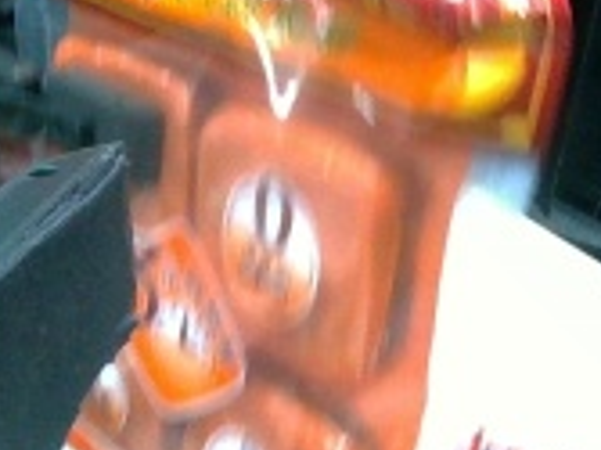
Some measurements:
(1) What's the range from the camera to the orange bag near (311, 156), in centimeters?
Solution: Approx. 19.2 centimeters.
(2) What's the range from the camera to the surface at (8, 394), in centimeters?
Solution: Approx. 7.3 centimeters.
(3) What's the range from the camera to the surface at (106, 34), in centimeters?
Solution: Approx. 22.4 centimeters.
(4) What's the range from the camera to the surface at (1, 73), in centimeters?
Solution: Approx. 23.1 centimeters.
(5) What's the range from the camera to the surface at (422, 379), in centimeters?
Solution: Approx. 21.1 centimeters.
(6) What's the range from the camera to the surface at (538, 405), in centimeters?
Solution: Approx. 50.8 centimeters.
